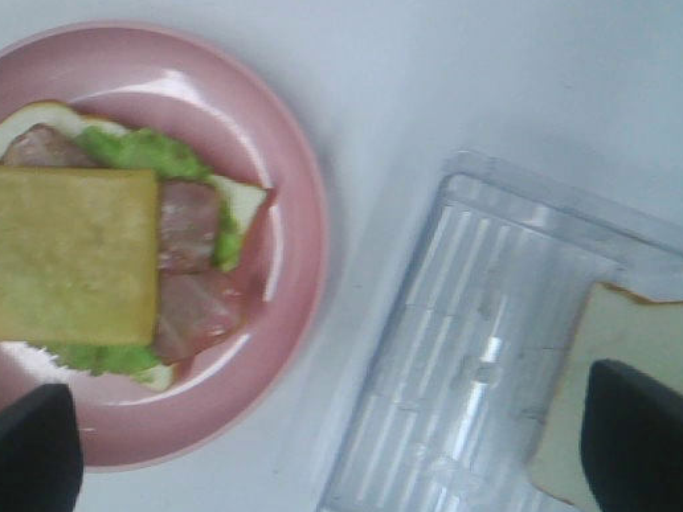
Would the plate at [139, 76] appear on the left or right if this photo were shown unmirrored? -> Left
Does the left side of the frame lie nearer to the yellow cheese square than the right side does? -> Yes
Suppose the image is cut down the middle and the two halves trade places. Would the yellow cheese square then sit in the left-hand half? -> No
